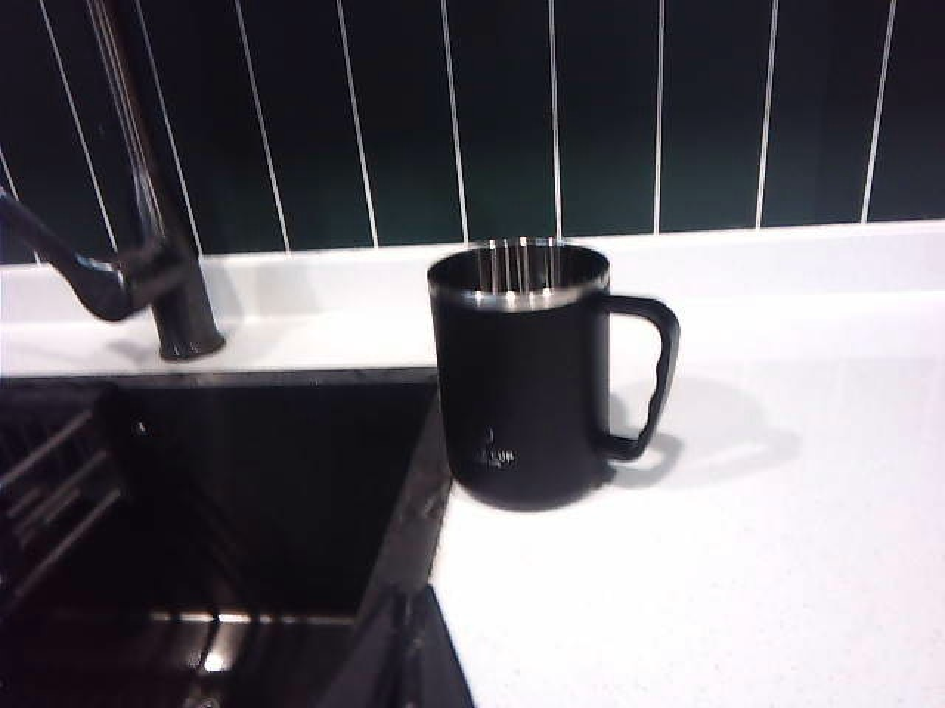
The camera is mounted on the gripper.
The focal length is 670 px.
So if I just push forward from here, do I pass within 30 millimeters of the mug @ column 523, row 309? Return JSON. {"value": false}
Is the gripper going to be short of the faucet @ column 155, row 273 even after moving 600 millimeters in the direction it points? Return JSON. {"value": false}
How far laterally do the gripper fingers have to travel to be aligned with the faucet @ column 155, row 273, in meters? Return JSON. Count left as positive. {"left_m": 0.227}
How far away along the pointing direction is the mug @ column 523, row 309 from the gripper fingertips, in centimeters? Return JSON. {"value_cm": 18.8}
